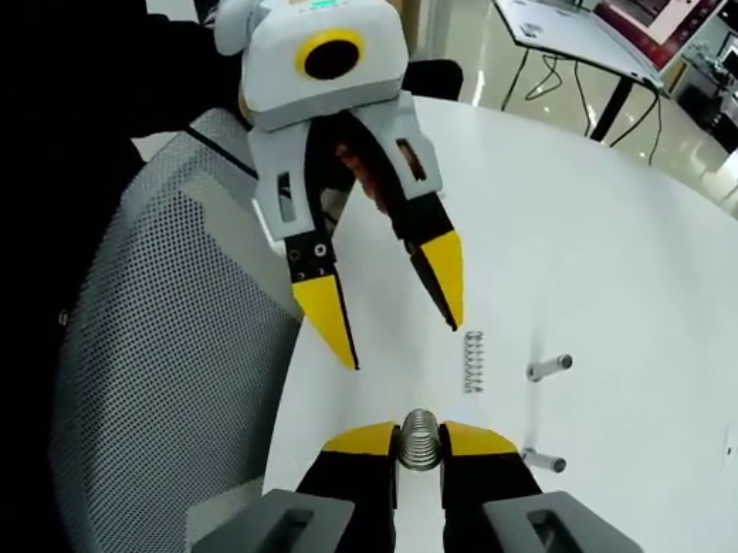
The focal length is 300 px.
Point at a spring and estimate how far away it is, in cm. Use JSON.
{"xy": [474, 369], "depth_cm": 24.8}
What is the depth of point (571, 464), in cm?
21.2
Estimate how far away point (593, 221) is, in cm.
31.9
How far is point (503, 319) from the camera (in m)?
0.27
